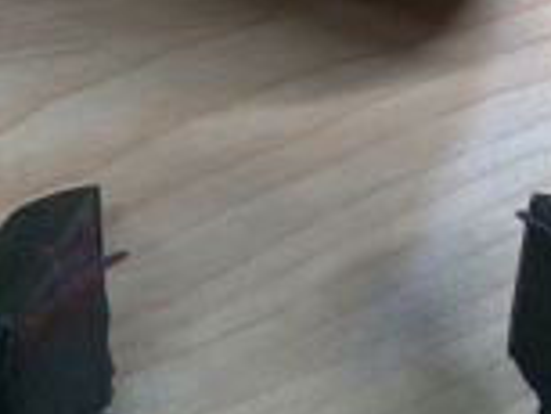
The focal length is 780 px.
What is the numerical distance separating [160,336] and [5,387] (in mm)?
43

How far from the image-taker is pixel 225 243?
0.381ft

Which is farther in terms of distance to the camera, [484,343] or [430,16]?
[430,16]

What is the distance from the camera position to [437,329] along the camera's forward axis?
0.115 metres

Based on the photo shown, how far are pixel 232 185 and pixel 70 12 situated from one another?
42 mm

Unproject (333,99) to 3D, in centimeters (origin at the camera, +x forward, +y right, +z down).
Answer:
(13.2, 0.9, -1.8)

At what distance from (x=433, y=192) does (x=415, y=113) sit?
0.015 meters

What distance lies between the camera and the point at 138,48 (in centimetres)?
13.1

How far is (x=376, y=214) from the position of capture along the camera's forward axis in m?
0.123

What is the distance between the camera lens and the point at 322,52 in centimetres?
13.7

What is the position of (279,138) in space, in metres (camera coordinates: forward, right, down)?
(0.127, 0.000, -0.011)

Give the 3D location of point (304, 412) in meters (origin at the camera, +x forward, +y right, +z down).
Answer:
(0.106, 0.004, 0.028)

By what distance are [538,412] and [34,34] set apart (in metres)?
0.097

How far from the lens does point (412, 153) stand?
13.0cm

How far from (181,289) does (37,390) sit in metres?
0.043

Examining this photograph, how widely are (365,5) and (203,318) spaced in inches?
2.68

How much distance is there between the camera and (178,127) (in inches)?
4.90

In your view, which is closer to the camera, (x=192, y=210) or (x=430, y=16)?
(x=192, y=210)

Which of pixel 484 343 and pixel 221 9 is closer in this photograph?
pixel 484 343

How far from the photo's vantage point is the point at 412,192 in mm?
126

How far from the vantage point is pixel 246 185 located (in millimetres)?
121
